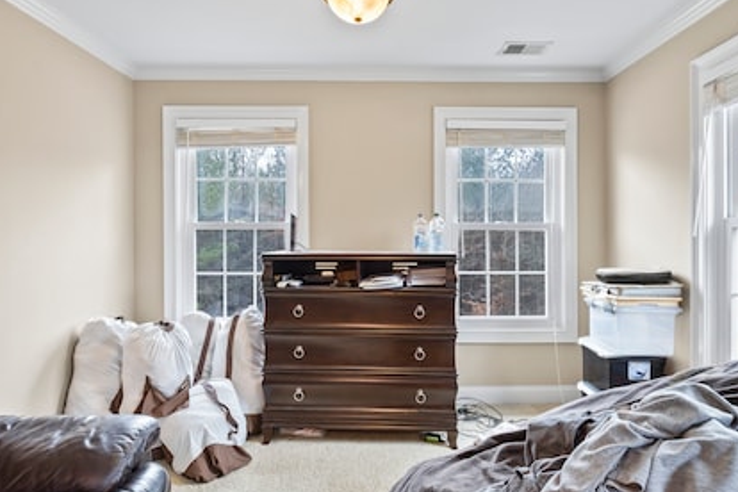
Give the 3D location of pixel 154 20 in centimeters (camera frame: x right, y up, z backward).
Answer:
(-124, 131, -287)

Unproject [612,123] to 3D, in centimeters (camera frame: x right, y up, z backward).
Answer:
(182, 90, -350)

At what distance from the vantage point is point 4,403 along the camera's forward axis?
8.13 feet

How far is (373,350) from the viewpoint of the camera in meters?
2.99

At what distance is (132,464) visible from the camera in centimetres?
166

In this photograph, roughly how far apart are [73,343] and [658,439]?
322 cm

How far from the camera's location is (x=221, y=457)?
265cm

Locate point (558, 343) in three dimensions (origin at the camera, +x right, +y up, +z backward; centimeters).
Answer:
(147, -75, -362)

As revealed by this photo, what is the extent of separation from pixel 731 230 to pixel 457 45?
1.93 metres

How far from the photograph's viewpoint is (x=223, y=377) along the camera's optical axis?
3.20 metres

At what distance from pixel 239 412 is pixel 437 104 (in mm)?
2547

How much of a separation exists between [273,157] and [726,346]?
3136 mm

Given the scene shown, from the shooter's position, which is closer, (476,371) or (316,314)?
(316,314)

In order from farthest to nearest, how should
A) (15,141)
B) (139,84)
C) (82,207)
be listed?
1. (139,84)
2. (82,207)
3. (15,141)

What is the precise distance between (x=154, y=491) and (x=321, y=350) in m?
1.46

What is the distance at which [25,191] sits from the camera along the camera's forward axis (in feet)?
8.61

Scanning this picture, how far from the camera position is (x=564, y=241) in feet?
11.9

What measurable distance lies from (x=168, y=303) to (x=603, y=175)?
3439mm

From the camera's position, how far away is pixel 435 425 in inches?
115

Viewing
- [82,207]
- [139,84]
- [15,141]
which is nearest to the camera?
[15,141]

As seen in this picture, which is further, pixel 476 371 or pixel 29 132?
pixel 476 371

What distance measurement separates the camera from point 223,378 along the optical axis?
3.17 meters
